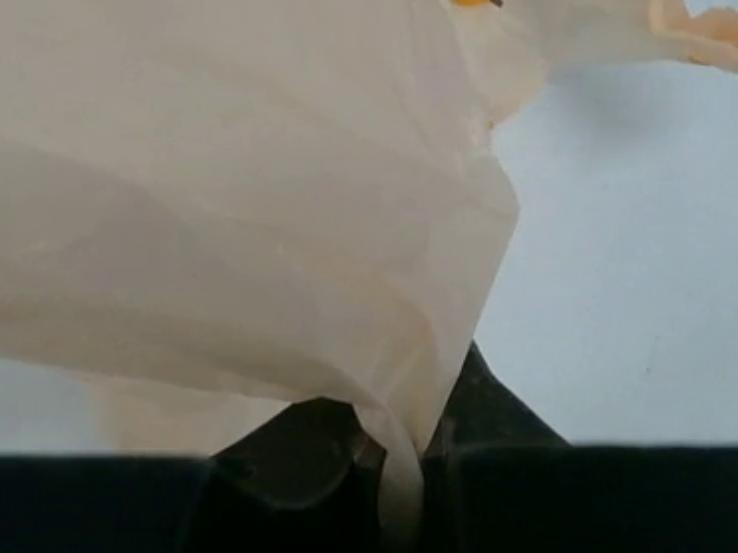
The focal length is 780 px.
* **the spot at (38,406) vs the spot at (663,273) nearer:** the spot at (38,406)
* **point-to-point distance the spot at (629,418)–the spot at (671,365):** 4 cm
* **estimated 3D distance, the spot at (38,406) to the spot at (579,261):** 22 cm
